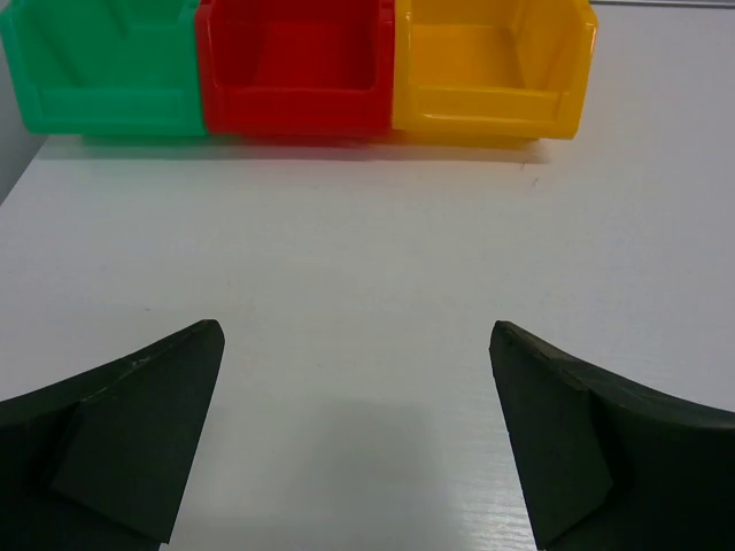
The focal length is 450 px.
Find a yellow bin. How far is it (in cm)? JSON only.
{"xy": [498, 68], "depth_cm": 34.8}
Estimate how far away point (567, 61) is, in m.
0.27
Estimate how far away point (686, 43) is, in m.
0.37
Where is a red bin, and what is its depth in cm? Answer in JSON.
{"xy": [292, 68], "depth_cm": 35.9}
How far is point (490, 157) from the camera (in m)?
0.31
